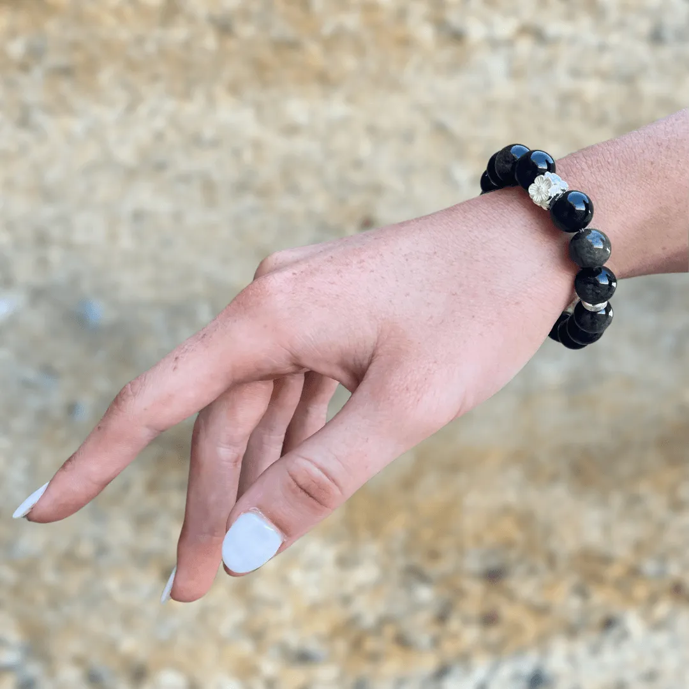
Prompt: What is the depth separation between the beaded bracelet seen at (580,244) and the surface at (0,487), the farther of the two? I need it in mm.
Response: Depth difference is 99 mm.

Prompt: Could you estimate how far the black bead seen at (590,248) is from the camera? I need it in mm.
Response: Somewhere near 320 mm.

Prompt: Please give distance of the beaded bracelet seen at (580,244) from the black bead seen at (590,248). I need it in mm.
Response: Approximately 3 mm.

